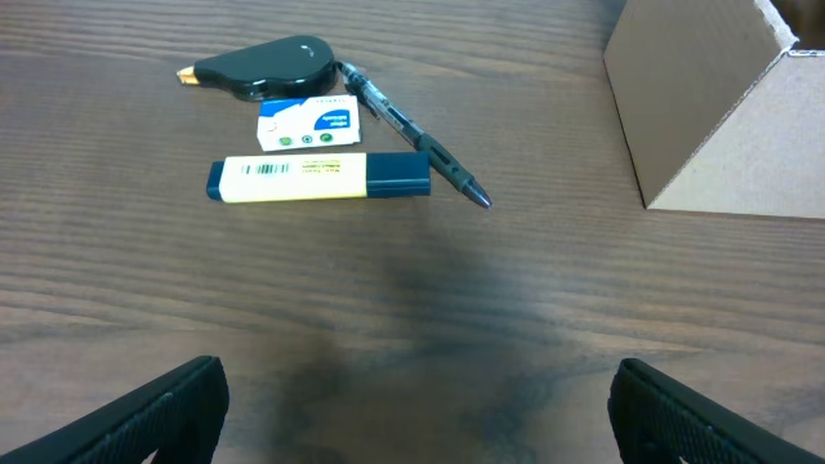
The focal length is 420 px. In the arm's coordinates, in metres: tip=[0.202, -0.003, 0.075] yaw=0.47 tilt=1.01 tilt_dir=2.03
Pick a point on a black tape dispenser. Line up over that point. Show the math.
Black tape dispenser: at (270, 65)
Going straight down, the gripper lands at: (406, 429)
Offset right in the image ≈ -0.089 m
Offset up in the image ≈ 0.199 m
Image right, in the arm's axes = (cos(yaw), sin(yaw)) = (cos(0.47), sin(0.47)) = (0.892, 0.453)
Image up, in the arm's axes = (-sin(yaw), cos(yaw)) = (-0.453, 0.892)
Move = offset right × image right + offset up × image up = -0.089 × (0.892, 0.453) + 0.199 × (-0.453, 0.892) = (-0.170, 0.137) m
New position = tip + move = (0.202, -0.003) + (-0.170, 0.137) = (0.032, 0.134) m
Length of the move = √((-0.170)² + 0.137²) = 0.218 m
Lined up before the move (within 0.02 m)? 0.218 ≥ 0.02, so no
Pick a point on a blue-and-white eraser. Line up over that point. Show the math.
Blue-and-white eraser: at (306, 123)
Going straight down, the gripper lands at: (406, 429)
Offset right in the image ≈ -0.060 m
Offset up in the image ≈ 0.153 m
Image right, in the arm's axes = (cos(yaw), sin(yaw)) = (cos(0.47), sin(0.47)) = (0.892, 0.453)
Image up, in the arm's axes = (-sin(yaw), cos(yaw)) = (-0.453, 0.892)
Move = offset right × image right + offset up × image up = -0.060 × (0.892, 0.453) + 0.153 × (-0.453, 0.892) = (-0.123, 0.109) m
New position = tip + move = (0.202, -0.003) + (-0.123, 0.109) = (0.079, 0.106) m
Length of the move = √((-0.123)² + 0.109²) = 0.164 m
Lined up before the move (within 0.02 m)? 0.164 ≥ 0.02, so no
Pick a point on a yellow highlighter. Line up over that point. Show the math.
Yellow highlighter: at (316, 177)
Going straight down, the gripper lands at: (406, 429)
Offset right in the image ≈ -0.050 m
Offset up in the image ≈ 0.116 m
Image right, in the arm's axes = (cos(yaw), sin(yaw)) = (cos(0.47), sin(0.47)) = (0.892, 0.453)
Image up, in the arm's axes = (-sin(yaw), cos(yaw)) = (-0.453, 0.892)
Move = offset right × image right + offset up × image up = -0.050 × (0.892, 0.453) + 0.116 × (-0.453, 0.892) = (-0.097, 0.081) m
New position = tip + move = (0.202, -0.003) + (-0.097, 0.081) = (0.105, 0.078) m
Length of the move = √((-0.097)² + 0.081²) = 0.126 m
Lined up before the move (within 0.02 m)? 0.126 ≥ 0.02, so no
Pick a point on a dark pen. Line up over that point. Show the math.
Dark pen: at (413, 129)
Going straight down, the gripper lands at: (406, 429)
Offset right in the image ≈ -0.001 m
Offset up in the image ≈ 0.157 m
Image right, in the arm's axes = (cos(yaw), sin(yaw)) = (cos(0.47), sin(0.47)) = (0.892, 0.453)
Image up, in the arm's axes = (-sin(yaw), cos(yaw)) = (-0.453, 0.892)
Move = offset right × image right + offset up × image up = -0.001 × (0.892, 0.453) + 0.157 × (-0.453, 0.892) = (-0.072, 0.140) m
New position = tip + move = (0.202, -0.003) + (-0.072, 0.140) = (0.130, 0.137) m
Length of the move = √((-0.072)² + 0.140²) = 0.157 m
Lined up before the move (within 0.02 m)? 0.157 ≥ 0.02, so no
